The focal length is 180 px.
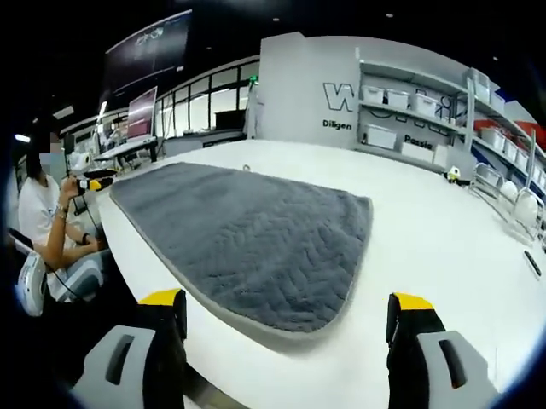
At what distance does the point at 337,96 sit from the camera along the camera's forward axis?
7.326ft

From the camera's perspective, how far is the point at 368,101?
1.650m

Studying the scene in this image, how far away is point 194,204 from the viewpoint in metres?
0.320

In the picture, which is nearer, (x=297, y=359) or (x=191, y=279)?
(x=297, y=359)

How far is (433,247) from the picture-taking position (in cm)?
21.6

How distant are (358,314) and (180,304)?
0.482 feet

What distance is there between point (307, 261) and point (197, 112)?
18.310 ft

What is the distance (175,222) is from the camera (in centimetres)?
26.0

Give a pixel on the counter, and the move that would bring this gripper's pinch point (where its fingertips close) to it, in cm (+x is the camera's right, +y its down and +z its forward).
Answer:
(426, 247), offset (21.9, 0.2, 9.0)

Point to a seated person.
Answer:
(43,221)

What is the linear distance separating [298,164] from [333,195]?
0.294 metres

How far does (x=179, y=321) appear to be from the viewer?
0.071 metres

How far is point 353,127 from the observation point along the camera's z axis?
2.328 meters

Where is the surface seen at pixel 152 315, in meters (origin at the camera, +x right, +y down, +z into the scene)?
(-0.068, 0.054, 0.064)

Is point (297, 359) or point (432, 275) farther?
point (432, 275)

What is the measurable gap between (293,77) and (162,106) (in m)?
5.494

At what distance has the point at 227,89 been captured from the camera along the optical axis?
3.538 meters

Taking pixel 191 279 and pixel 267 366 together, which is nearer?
pixel 267 366

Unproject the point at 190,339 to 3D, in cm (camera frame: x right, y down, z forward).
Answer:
(-7.7, 10.7, 10.8)
